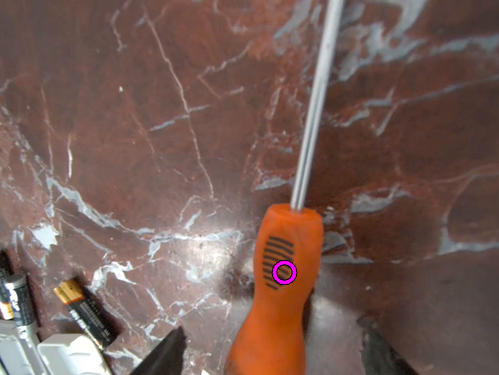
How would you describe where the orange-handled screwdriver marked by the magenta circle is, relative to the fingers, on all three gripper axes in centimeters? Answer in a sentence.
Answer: For the tool tip to get to the orange-handled screwdriver marked by the magenta circle, move it 0.5 cm to the right, 3.7 cm up and 0.4 cm back.
